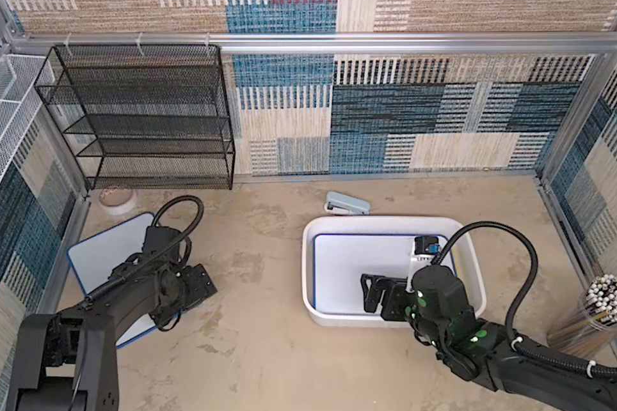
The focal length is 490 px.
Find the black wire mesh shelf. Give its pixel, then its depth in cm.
(133, 116), 111.8 cm
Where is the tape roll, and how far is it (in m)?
(112, 199), 1.192 m
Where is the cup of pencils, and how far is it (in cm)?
(608, 303), 78.9 cm
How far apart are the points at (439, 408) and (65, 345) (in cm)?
64.4
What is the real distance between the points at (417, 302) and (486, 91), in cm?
63.1
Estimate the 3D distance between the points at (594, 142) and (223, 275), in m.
0.876
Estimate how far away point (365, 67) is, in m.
1.038
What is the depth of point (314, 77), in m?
1.055
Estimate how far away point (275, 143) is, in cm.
119.3
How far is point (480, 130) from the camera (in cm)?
118.3
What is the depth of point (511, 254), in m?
1.083
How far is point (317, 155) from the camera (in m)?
1.220
